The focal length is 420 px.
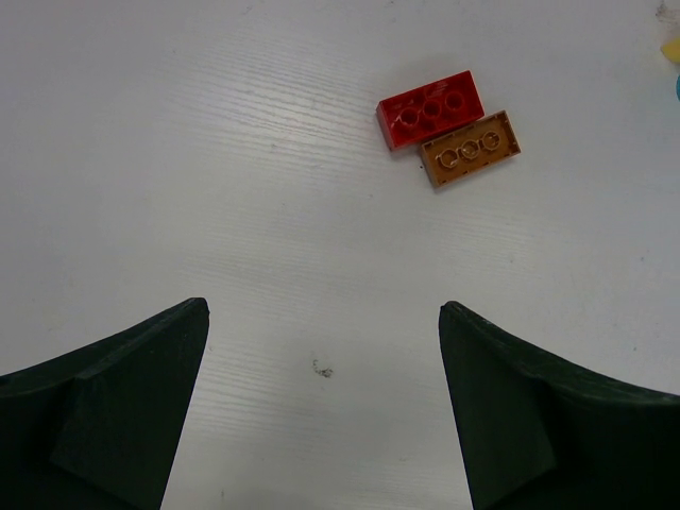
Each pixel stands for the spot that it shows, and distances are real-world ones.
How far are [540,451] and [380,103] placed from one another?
235mm

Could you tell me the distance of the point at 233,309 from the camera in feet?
0.95

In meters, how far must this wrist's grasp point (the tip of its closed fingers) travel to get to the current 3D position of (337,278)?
0.14

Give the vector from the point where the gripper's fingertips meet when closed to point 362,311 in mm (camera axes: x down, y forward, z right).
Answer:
(19, 146, 25)

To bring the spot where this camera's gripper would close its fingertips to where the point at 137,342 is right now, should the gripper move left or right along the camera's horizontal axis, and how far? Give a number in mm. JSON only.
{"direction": "left", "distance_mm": 43}

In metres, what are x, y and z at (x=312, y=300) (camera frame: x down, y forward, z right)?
(0.027, 0.293, -0.016)

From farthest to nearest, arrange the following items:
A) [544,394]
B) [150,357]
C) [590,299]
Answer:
[590,299] > [150,357] > [544,394]

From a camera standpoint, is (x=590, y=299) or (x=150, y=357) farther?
(x=590, y=299)

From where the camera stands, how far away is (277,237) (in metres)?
0.29

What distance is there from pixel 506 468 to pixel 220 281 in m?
0.23

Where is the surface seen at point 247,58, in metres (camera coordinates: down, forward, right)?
(-0.138, 0.281, -0.060)

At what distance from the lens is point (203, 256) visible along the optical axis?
287mm

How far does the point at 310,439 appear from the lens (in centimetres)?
29.9

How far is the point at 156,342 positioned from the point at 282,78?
9.00 inches

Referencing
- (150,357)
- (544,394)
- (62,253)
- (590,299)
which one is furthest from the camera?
(590,299)

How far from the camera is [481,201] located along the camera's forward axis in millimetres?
295

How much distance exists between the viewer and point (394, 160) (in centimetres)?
29.0

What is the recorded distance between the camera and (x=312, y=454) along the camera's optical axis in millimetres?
299

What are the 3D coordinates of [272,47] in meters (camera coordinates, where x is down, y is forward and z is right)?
(-0.146, 0.282, -0.043)

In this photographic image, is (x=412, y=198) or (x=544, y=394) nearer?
(x=544, y=394)

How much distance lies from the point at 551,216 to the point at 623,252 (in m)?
0.06

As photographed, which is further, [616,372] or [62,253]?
[616,372]

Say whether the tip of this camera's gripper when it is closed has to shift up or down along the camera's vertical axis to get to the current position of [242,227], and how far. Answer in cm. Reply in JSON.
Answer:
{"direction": "up", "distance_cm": 4.0}

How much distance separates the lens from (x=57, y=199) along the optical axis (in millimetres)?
280

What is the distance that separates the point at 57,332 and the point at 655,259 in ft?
1.42

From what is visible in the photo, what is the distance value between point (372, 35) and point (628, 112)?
7.61 inches

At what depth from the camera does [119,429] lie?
91 millimetres
